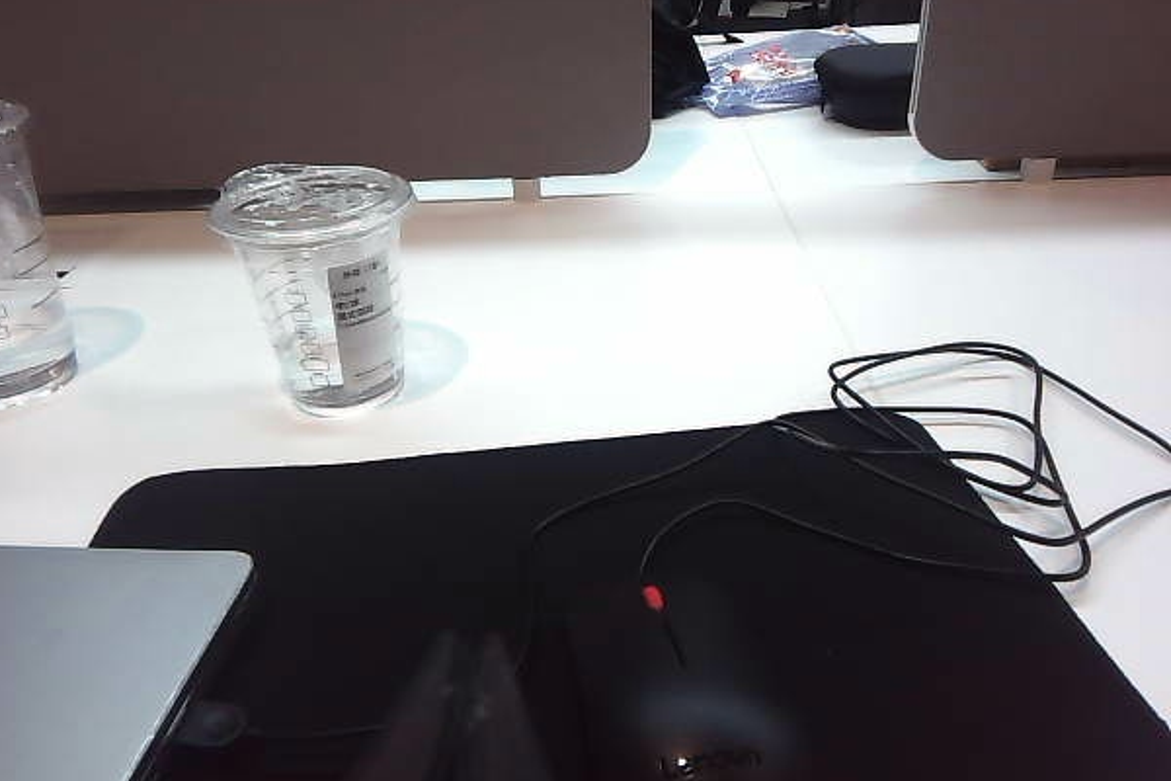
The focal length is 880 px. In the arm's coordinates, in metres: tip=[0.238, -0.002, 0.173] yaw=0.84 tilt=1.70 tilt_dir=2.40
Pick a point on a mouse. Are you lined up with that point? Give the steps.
Mouse: at (684, 705)
Where the gripper would land if it went straight down: below the image
Error right in the image ~ 0.036 m
Error up in the image ~ 0.110 m
Image right, in the arm's axes = (cos(yaw), sin(yaw)) = (cos(0.84), sin(0.84)) = (0.667, 0.745)
Image up, in the arm's axes = (-sin(yaw), cos(yaw)) = (-0.745, 0.667)
Move = error right * image right + error up * image up = 0.036 * (0.667, 0.745) + 0.110 * (-0.745, 0.667) = (-0.058, 0.100) m
New position = tip + move = (0.238, -0.002) + (-0.058, 0.100) = (0.180, 0.098) m
Length of the move = sqrt((-0.058)**2 + 0.100**2) = 0.116 m
Lined up (within 0.02 m)? 0.116 >= 0.02, so no
